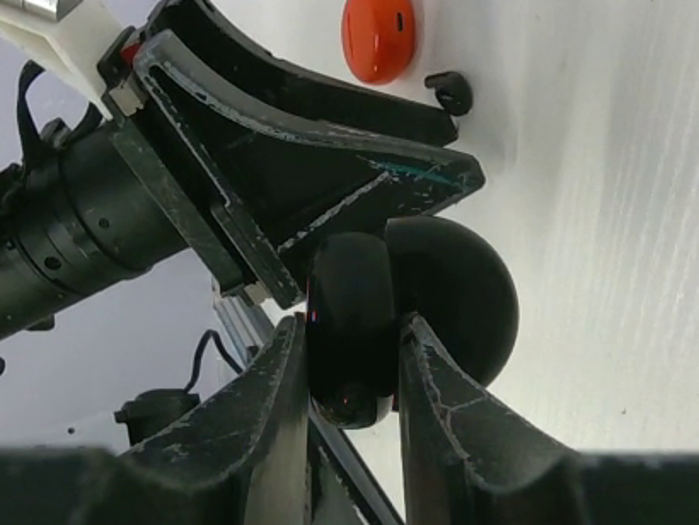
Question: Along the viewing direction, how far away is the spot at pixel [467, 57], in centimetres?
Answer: 26.5 cm

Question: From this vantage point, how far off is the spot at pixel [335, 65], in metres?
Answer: 0.396 m

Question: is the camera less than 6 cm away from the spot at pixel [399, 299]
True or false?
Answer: False

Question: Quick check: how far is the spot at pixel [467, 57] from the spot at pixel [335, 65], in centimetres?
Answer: 14.6 cm

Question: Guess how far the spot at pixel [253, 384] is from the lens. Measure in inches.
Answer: 4.0 in

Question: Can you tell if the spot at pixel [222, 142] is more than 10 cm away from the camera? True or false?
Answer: True

